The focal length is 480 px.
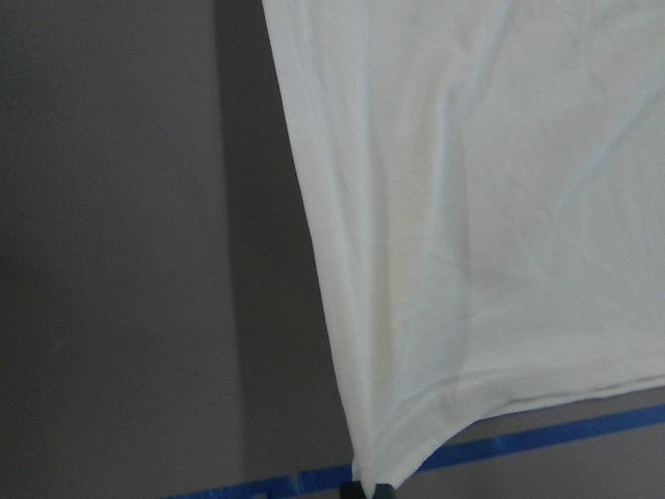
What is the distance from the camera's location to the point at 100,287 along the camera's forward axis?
190mm

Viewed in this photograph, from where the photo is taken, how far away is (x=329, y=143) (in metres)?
0.204

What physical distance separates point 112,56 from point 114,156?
0.129ft

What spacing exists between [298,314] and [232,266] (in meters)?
0.034

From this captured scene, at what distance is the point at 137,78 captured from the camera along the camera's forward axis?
0.629 ft

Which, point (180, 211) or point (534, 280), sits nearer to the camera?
point (180, 211)

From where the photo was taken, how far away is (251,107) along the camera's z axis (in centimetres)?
19.8

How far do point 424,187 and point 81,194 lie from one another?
0.141 m

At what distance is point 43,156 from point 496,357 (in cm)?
20.8

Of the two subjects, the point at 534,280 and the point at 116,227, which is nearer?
the point at 116,227

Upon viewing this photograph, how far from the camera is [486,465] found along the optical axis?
218 mm

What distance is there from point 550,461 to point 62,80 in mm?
264

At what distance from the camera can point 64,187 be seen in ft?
0.617

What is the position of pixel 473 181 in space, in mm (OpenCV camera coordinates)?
(64, -33, 222)

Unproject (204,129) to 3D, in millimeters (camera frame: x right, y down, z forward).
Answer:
(-52, -50, 195)

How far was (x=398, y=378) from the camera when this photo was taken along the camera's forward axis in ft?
0.631

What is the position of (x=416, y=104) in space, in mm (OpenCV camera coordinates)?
(37, -65, 214)

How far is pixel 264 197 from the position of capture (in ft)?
0.653

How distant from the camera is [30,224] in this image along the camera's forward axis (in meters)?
0.186

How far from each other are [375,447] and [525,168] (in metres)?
0.143

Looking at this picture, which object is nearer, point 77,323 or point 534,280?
point 77,323
